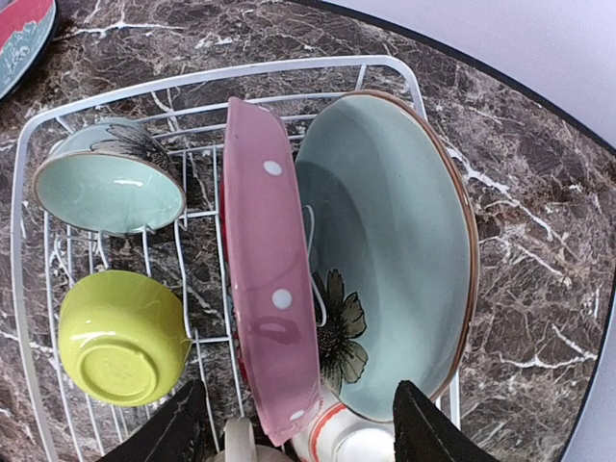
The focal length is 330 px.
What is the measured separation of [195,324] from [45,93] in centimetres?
35.7

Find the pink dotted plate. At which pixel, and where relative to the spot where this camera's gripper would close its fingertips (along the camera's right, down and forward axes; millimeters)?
[265,270], offset (-11, -40, 8)

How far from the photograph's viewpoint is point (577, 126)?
334 millimetres

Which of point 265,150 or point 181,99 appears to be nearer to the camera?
point 265,150

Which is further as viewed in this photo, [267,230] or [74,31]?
[74,31]

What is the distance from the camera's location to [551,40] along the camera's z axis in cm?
26.6

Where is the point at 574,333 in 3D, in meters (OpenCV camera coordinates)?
(0.341, 0.126, 0.296)

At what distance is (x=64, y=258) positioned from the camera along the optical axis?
0.959 feet

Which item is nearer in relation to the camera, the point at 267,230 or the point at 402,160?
the point at 267,230

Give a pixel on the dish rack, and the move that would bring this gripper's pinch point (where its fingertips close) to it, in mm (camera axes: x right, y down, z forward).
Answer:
[290, 65], offset (-6, -163, 109)

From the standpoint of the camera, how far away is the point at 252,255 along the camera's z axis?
0.101m

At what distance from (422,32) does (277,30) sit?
0.186 meters

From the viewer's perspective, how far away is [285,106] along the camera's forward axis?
319mm

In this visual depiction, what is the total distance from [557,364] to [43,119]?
1.900 ft

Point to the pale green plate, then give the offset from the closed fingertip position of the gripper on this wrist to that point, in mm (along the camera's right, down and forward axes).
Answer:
[395,221], offset (49, -57, 70)

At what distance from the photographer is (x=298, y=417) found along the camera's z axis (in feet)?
0.392

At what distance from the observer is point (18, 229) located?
0.187 m

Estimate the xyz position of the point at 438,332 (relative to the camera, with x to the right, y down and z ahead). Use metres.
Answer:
(0.059, 0.043, 0.127)

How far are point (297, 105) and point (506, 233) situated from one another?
261mm

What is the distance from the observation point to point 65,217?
22.5 cm
